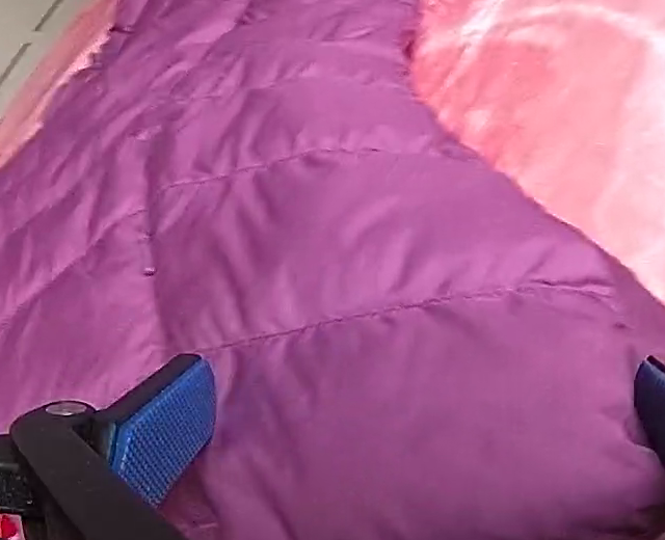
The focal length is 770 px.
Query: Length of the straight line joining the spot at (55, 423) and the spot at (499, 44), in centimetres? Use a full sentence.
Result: A straight line from the spot at (55, 423) to the spot at (499, 44) would be 22.7 cm long.
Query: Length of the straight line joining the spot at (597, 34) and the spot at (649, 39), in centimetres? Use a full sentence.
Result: A straight line from the spot at (597, 34) to the spot at (649, 39) would be 2.0 cm long.
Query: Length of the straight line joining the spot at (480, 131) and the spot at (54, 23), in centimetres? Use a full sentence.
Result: A straight line from the spot at (480, 131) to the spot at (54, 23) would be 262.4 cm long.
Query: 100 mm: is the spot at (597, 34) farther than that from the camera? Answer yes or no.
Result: yes
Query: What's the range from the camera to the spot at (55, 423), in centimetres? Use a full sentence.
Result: The spot at (55, 423) appears at a camera distance of 9.4 cm.
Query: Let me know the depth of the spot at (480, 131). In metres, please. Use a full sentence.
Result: The spot at (480, 131) appears at a camera distance of 0.251 m.
